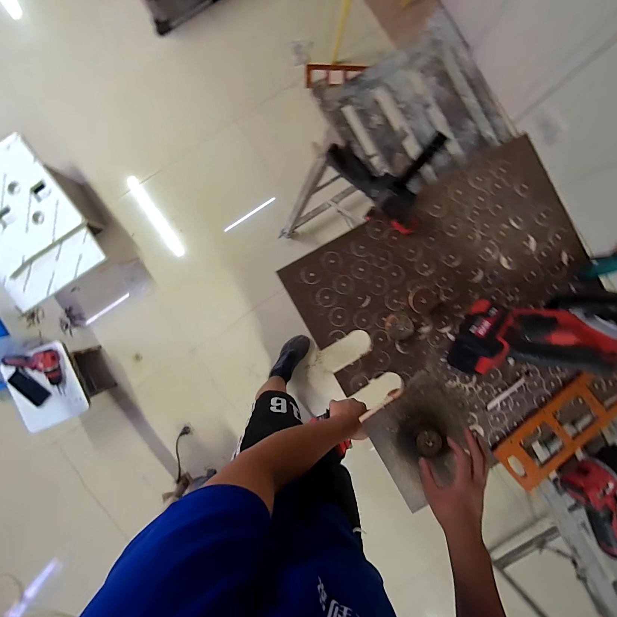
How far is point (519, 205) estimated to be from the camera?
56.3 centimetres

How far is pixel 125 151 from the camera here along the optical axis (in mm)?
1477

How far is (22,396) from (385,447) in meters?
1.45

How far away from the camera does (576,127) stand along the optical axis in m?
1.24

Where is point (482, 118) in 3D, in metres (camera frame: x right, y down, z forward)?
(0.344, -0.377, 0.581)

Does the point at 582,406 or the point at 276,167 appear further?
the point at 276,167

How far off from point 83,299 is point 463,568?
1692mm

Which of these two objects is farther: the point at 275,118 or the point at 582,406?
the point at 275,118

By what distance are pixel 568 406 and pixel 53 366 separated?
162.6 centimetres

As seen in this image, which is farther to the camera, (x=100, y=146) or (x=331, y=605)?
(x=100, y=146)

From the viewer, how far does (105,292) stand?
1.43 metres

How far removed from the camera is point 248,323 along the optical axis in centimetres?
146.6

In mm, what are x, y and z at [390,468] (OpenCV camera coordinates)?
(160, 310, 570)

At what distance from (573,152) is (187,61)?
1.82 m

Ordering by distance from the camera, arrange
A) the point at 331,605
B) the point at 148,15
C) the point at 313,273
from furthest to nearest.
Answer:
the point at 148,15 > the point at 313,273 > the point at 331,605

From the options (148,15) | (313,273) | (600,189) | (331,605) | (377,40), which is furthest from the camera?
(377,40)

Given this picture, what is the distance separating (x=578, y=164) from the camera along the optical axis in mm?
1273

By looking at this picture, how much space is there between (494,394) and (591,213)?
4.193 feet

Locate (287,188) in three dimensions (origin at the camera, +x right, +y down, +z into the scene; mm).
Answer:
(-116, -670, 1637)

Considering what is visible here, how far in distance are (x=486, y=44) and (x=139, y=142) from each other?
67.76 inches

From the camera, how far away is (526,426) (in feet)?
1.92

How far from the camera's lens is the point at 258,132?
1.51 metres

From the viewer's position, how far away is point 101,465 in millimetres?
1505
